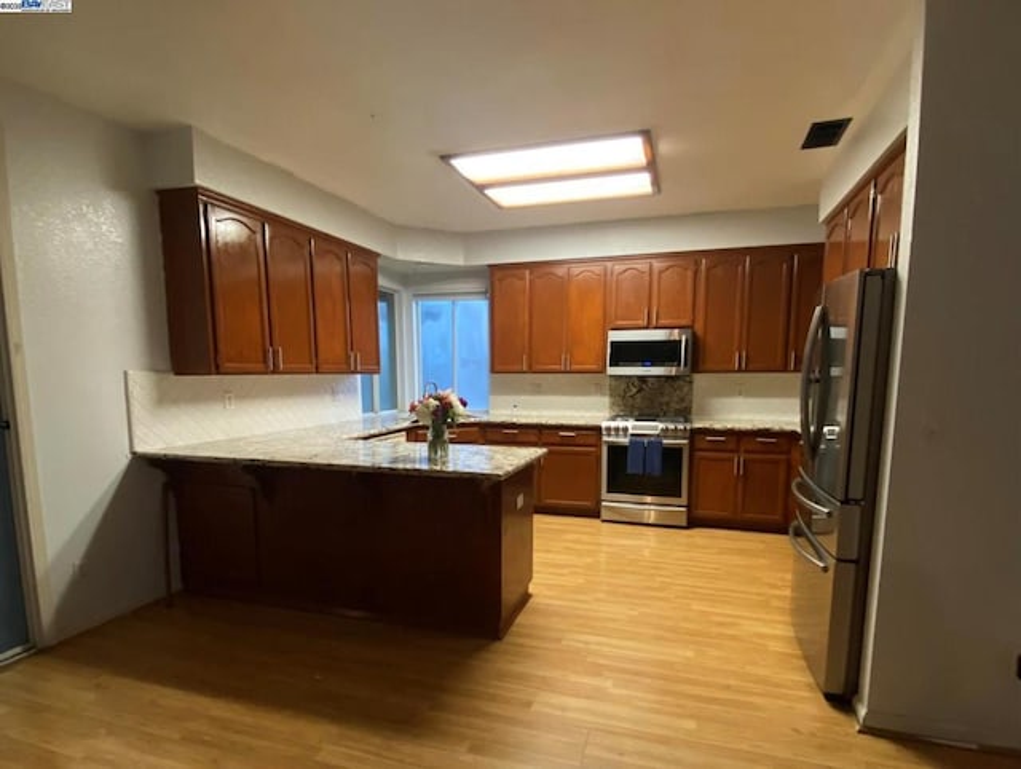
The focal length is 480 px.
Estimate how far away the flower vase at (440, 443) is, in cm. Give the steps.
Edges: (438, 423), (438, 467)
Real size ≈ 23.1 cm
Size in the image = 467 − 423 = 44 px
Distance = focal length × real size / size in the image = 480 × 23.1 / 44 = 252.0 cm
